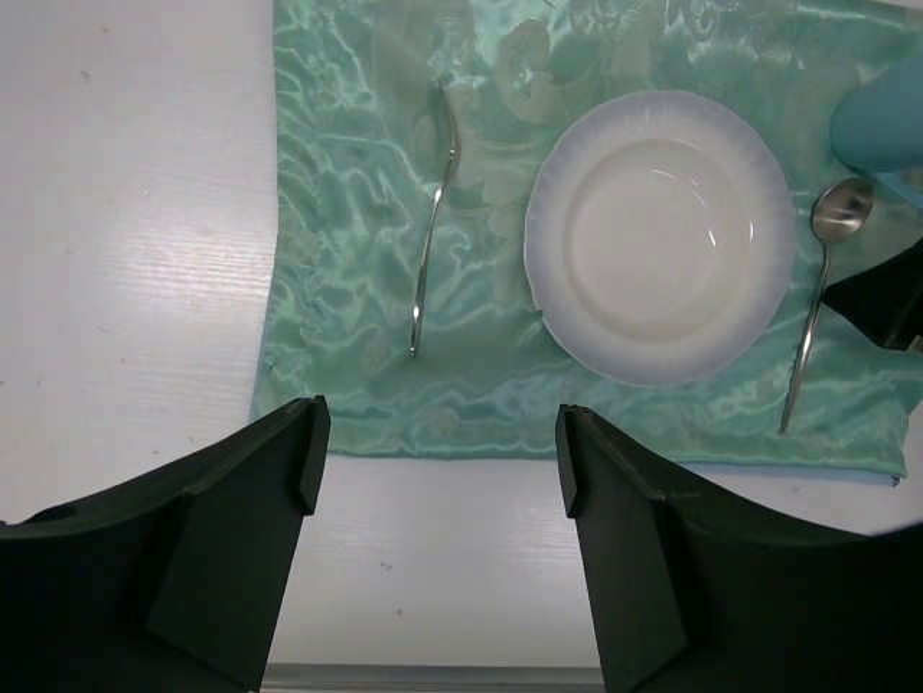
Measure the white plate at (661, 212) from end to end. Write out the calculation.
Actual size: about 20.6 cm
Edges: (659, 91), (659, 384)
Apparent size = 384 - 91 = 293 px
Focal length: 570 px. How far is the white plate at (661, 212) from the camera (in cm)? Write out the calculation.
Distance = focal length * actual size / apparent size = 570 * 20.6 / 293 = 40.1 cm
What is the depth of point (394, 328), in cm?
41.0
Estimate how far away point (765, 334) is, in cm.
45.7
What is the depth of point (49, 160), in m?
0.372
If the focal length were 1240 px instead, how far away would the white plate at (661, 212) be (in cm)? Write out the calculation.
Distance = focal length * actual size / apparent size = 1240 * 20.6 / 293 = 87.2 cm
